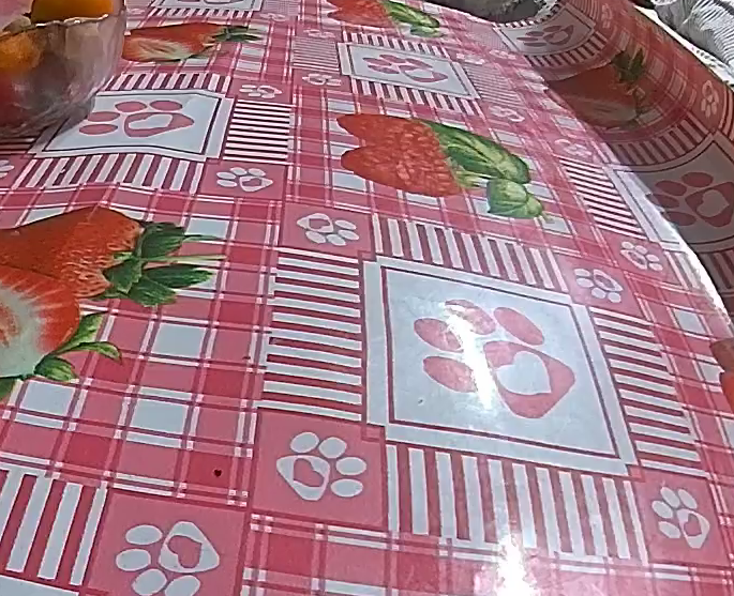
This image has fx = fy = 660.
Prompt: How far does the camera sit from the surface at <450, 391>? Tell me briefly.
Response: Measured from the camera, the surface at <450, 391> is 17.0cm away.

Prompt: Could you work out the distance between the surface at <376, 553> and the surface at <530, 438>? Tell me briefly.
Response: The surface at <376, 553> and the surface at <530, 438> are 5.7cm apart.

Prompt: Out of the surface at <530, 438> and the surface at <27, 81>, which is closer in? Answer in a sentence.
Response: Between the surface at <27, 81> and the surface at <530, 438>, the nearer to the camera turns out to be the surface at <530, 438>.

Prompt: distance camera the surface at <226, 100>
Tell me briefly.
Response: The depth at the surface at <226, 100> is 29.4cm.

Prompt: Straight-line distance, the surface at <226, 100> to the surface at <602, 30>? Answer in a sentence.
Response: Between the surface at <226, 100> and the surface at <602, 30>, the distance is 29.0cm.

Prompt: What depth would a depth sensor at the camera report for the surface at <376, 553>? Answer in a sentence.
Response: Relative to the camera, the surface at <376, 553> sits at a depth of 12.8cm.

